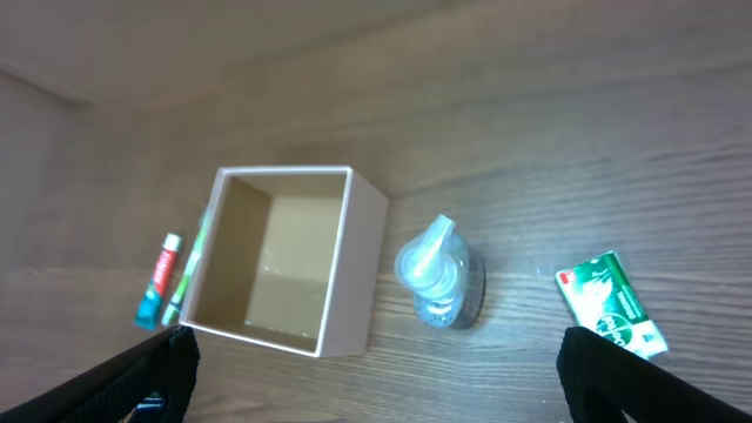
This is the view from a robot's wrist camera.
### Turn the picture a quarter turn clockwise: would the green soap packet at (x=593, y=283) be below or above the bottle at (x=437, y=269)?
Below.

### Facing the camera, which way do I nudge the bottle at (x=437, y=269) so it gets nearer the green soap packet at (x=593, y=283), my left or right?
Left.

